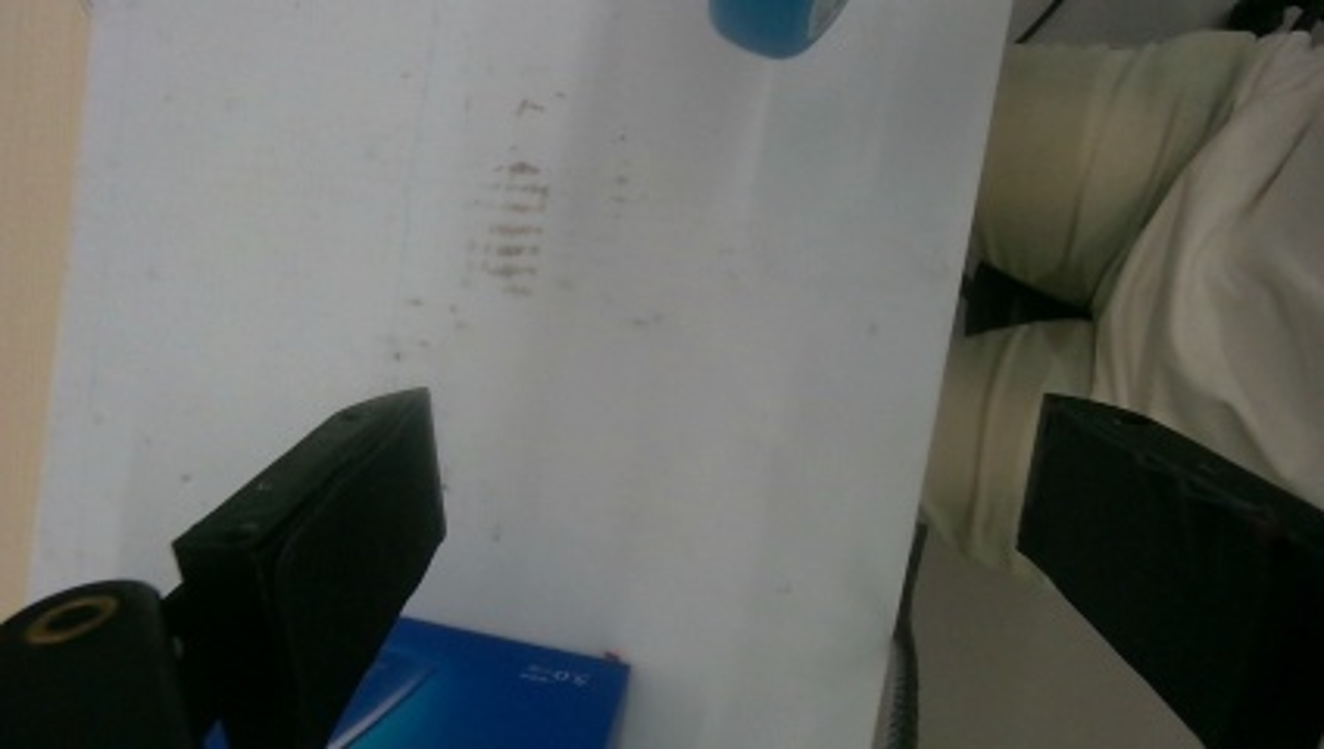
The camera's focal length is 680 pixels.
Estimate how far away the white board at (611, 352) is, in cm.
39.1
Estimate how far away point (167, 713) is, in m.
0.05
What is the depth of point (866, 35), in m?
0.35
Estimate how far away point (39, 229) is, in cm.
40.1
